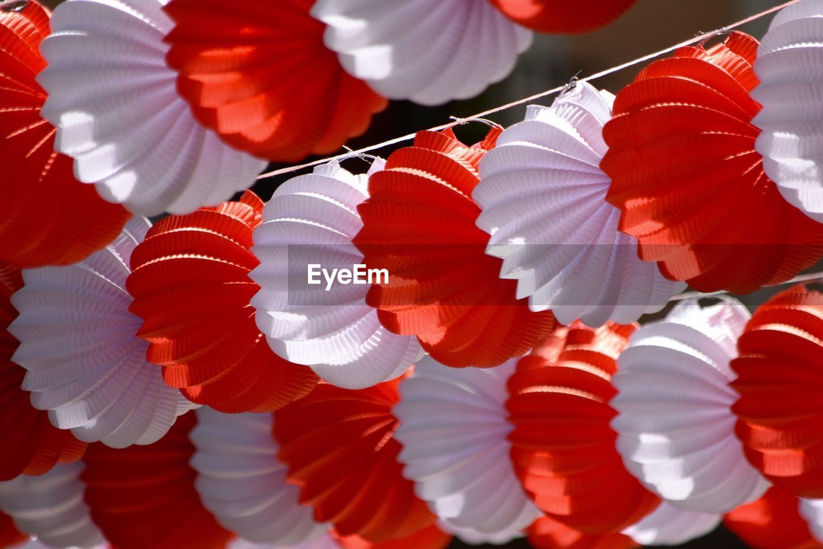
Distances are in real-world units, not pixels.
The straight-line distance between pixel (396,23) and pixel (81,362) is 2 feet.
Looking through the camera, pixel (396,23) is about 4 feet away.
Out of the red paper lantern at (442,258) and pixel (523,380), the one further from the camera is pixel (523,380).
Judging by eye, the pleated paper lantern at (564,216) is 5 feet from the camera.
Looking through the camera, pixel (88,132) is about 5 feet away.
